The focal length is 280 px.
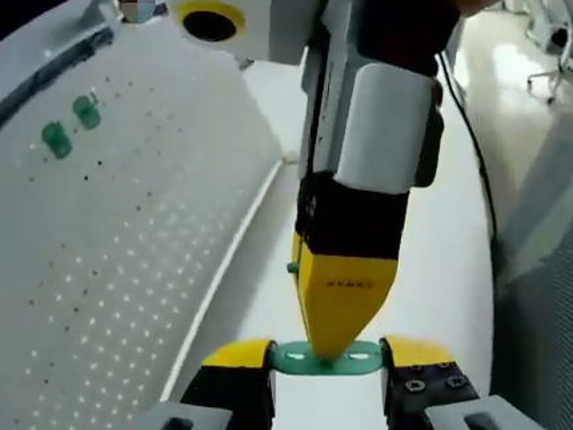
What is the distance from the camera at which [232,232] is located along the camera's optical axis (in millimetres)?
476

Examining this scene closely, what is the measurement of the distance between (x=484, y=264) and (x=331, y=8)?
0.985ft

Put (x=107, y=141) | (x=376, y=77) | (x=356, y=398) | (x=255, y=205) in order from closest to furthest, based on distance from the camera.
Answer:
(x=376, y=77) < (x=356, y=398) < (x=107, y=141) < (x=255, y=205)

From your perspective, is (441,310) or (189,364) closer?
(441,310)

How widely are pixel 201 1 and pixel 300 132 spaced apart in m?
0.60

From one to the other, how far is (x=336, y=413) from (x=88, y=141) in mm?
401

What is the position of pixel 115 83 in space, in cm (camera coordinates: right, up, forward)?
(-22.8, 16.5, 28.9)

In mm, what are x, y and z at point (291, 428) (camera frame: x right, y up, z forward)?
(-3, -225, 238)

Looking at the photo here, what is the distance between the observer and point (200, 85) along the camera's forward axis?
414mm

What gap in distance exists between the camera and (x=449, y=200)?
335mm

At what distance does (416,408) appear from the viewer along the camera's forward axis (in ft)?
0.20

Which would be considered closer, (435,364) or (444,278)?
(435,364)

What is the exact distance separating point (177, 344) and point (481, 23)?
4.88 metres

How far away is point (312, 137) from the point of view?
106 millimetres

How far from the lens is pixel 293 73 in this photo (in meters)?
1.09

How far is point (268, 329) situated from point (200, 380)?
0.28m

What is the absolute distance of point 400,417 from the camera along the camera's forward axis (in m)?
0.06

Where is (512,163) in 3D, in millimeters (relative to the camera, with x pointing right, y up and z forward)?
(1261, 291, 1205)

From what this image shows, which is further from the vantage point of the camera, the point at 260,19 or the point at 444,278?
the point at 444,278

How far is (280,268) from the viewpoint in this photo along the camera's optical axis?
15.75 inches

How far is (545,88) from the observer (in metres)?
1.34

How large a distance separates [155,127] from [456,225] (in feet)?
1.37

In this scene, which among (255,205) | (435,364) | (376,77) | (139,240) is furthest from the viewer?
(255,205)
